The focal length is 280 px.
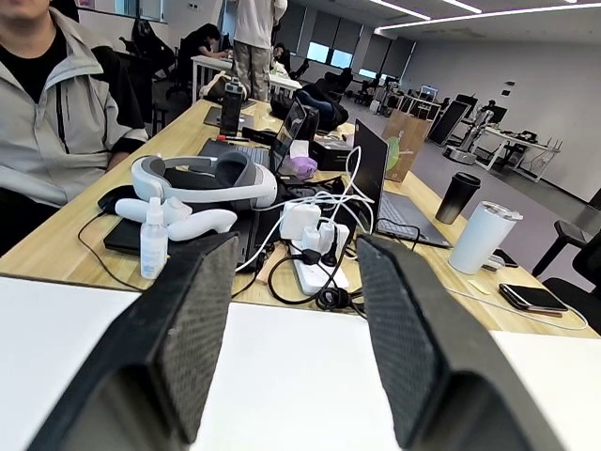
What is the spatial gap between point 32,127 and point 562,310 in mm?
1351

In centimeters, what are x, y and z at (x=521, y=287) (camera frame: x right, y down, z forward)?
(53.4, 13.1, 68.4)

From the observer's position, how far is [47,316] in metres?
0.367

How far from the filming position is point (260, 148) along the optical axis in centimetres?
115.4

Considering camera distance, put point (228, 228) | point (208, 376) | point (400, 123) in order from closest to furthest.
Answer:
1. point (208, 376)
2. point (228, 228)
3. point (400, 123)

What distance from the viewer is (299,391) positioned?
361mm

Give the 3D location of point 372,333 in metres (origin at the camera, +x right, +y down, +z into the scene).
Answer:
(0.022, 0.030, 0.085)

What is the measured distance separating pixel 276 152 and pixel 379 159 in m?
0.413

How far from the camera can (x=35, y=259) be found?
44.8cm

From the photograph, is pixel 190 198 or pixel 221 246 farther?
pixel 190 198

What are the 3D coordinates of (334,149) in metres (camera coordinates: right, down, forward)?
(0.138, -0.326, 1.107)

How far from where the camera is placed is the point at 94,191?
2.124 feet

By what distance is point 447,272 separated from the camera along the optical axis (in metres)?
0.700

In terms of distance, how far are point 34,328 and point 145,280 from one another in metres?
0.143

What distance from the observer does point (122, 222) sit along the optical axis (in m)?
0.529

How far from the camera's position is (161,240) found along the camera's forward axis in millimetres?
428

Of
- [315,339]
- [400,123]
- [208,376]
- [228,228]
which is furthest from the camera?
[400,123]

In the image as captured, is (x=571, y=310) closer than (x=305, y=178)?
Yes

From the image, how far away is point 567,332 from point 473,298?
0.199 m

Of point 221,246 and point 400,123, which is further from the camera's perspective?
point 400,123

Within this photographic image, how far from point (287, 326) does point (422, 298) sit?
40.7 cm

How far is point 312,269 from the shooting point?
54.8 cm

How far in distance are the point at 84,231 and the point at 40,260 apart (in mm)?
91
